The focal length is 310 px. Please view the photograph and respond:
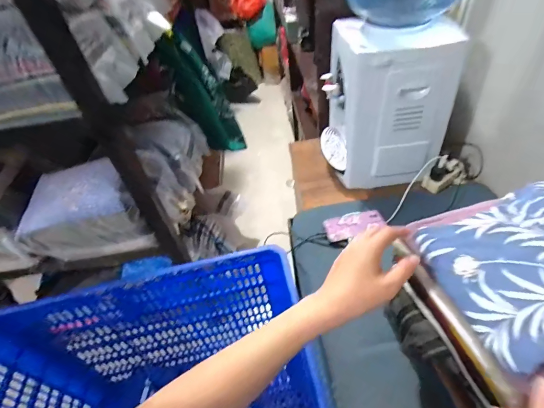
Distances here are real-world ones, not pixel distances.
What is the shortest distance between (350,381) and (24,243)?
0.995m

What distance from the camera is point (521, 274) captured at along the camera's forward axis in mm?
344

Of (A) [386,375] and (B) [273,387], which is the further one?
(B) [273,387]

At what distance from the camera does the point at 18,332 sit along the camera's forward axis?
0.647 meters

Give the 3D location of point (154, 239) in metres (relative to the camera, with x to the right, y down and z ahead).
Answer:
(-0.394, 0.121, 1.077)

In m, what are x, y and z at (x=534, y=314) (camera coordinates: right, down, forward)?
(0.284, 0.119, 0.313)

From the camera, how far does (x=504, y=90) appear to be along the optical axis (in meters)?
0.806

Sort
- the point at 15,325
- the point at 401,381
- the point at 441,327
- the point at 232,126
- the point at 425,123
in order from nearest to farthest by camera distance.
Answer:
the point at 441,327 < the point at 401,381 < the point at 15,325 < the point at 425,123 < the point at 232,126

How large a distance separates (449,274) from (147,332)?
68.5cm

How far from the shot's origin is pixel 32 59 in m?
0.688

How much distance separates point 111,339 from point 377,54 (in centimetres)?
90.7

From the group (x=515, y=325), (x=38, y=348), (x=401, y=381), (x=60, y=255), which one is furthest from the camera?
(x=60, y=255)

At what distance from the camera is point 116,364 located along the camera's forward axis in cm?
84.1

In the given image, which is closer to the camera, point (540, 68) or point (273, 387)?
point (540, 68)

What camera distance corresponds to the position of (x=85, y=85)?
756mm

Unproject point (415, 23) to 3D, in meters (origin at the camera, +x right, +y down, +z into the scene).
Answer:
(0.353, -0.443, 0.730)

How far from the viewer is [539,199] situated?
40.3 cm

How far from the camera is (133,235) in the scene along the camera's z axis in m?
1.023

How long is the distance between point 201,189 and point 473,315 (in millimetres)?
1069

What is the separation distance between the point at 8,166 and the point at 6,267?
0.377m

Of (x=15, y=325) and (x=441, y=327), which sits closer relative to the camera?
(x=441, y=327)

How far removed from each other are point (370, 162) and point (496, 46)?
0.446m

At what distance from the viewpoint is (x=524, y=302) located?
325 millimetres
